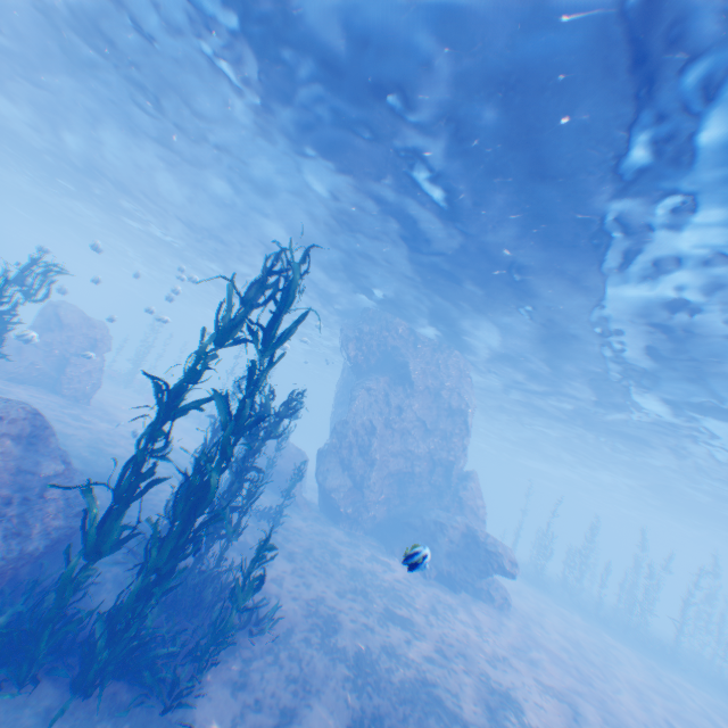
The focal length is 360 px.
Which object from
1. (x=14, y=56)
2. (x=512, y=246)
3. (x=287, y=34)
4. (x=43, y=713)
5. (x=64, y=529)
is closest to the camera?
(x=43, y=713)

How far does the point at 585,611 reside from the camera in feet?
95.4

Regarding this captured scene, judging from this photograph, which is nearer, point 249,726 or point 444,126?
point 249,726

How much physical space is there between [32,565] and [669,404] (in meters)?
25.0

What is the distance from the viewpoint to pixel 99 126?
57.4ft

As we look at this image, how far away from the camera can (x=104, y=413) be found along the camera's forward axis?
65.8 feet

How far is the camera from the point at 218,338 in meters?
7.04

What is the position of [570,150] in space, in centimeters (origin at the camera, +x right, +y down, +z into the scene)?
(489, -505, 862)

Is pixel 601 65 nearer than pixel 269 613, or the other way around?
pixel 601 65

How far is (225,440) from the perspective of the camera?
689 cm

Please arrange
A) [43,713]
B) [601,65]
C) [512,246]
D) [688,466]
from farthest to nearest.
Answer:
[688,466]
[512,246]
[601,65]
[43,713]

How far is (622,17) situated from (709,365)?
13.3 m

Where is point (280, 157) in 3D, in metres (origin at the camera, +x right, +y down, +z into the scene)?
(-3.13, -7.74, 13.64)

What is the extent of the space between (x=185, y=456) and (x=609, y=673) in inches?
875

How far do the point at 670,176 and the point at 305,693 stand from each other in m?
13.7

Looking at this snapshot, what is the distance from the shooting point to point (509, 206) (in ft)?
36.1

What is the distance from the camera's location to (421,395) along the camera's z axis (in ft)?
74.6

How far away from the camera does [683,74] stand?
648cm

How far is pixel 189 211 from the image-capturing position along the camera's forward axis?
22359 millimetres

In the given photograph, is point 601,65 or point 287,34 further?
point 287,34

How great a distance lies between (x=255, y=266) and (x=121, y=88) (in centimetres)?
1331

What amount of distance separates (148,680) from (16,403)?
7.24 metres

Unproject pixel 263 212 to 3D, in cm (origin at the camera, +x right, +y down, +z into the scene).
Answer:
(-506, -763, 1828)
